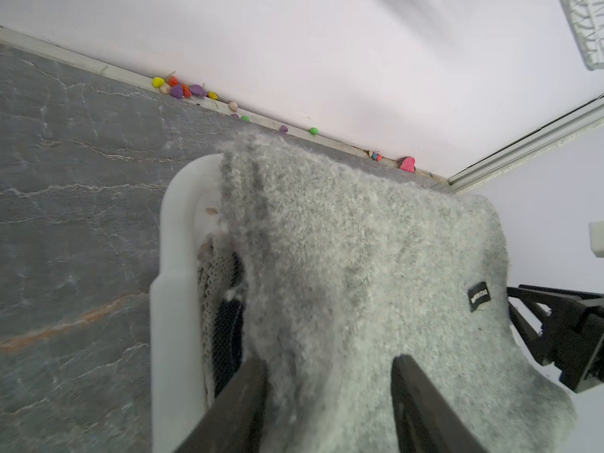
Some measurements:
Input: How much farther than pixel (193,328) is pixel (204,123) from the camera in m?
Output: Pixel (204,123) is 0.158 m farther back.
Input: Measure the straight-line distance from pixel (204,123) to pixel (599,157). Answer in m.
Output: My estimate is 0.676 m.
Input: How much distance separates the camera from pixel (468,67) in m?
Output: Pixel (468,67) sits about 0.331 m away.
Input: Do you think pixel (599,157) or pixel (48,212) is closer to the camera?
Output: Going with pixel (48,212).
